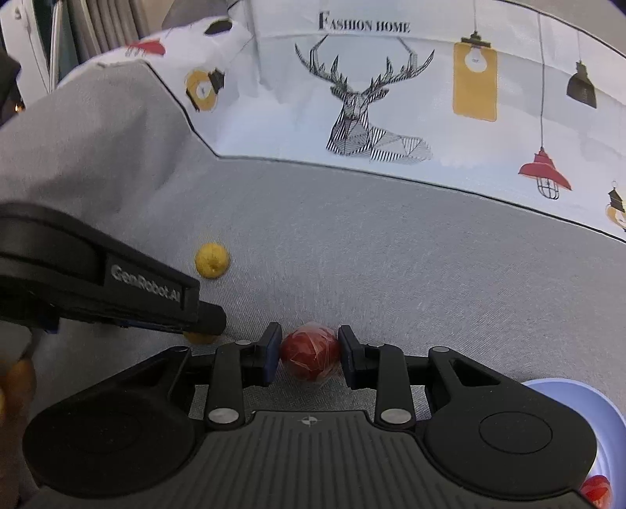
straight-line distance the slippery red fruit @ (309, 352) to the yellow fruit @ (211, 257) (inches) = 5
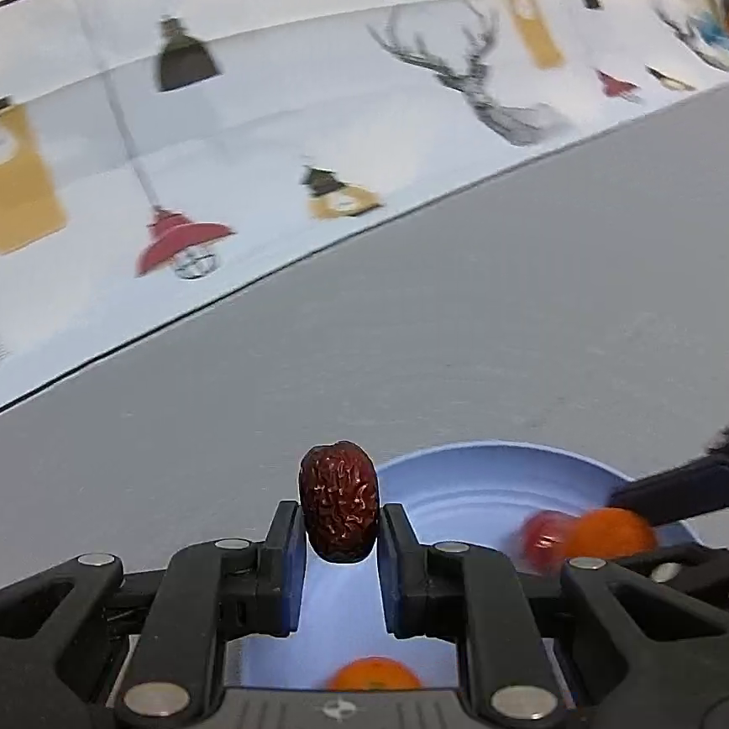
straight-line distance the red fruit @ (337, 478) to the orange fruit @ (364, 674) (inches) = 4
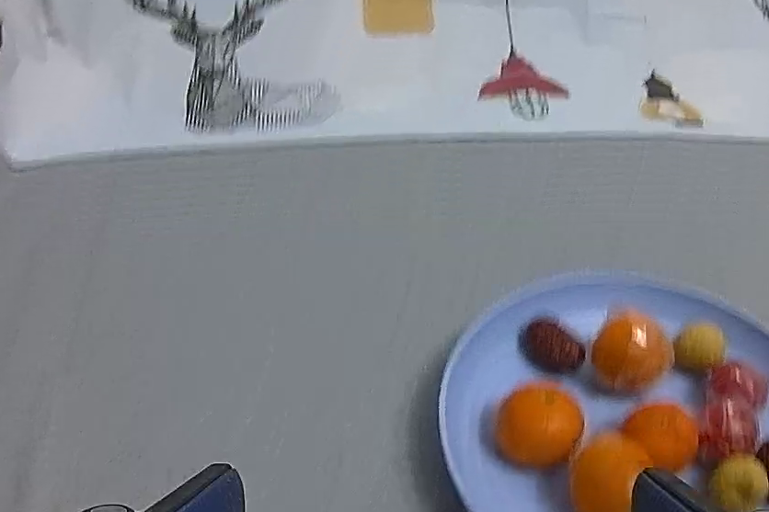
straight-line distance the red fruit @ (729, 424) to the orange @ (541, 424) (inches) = 4
